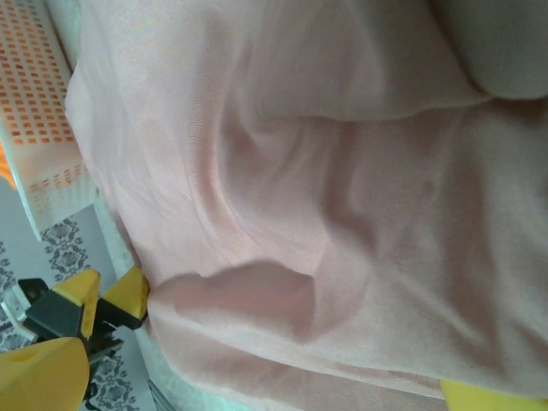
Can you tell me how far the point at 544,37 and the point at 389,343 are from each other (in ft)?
0.262

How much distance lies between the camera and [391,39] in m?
0.089

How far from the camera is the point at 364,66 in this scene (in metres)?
0.096

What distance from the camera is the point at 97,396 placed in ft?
2.386

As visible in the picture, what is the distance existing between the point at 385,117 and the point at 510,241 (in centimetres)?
4.1

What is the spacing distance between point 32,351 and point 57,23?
1.861 ft

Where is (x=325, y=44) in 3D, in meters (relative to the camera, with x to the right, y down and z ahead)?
(0.014, -0.045, 0.105)

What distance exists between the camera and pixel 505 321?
8.3 cm

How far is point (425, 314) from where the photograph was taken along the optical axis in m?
0.093

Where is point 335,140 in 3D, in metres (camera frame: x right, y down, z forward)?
(0.018, -0.020, 0.112)

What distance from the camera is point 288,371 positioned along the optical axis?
20.2cm

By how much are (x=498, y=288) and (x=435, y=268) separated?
14mm

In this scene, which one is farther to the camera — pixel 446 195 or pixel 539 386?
pixel 446 195

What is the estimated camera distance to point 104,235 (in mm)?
700

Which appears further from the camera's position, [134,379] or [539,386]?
[134,379]

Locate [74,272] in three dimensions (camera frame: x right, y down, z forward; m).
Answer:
(-0.409, 0.138, 0.740)

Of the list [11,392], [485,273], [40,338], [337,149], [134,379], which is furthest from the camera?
[134,379]

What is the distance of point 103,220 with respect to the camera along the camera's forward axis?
659 millimetres

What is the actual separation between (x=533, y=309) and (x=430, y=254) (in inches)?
0.92

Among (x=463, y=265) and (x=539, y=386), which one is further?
(x=463, y=265)

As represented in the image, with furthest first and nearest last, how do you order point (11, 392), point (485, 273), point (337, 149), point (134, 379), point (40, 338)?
point (134, 379) → point (40, 338) → point (337, 149) → point (485, 273) → point (11, 392)

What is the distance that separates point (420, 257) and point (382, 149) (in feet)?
0.100

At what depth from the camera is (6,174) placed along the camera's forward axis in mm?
428
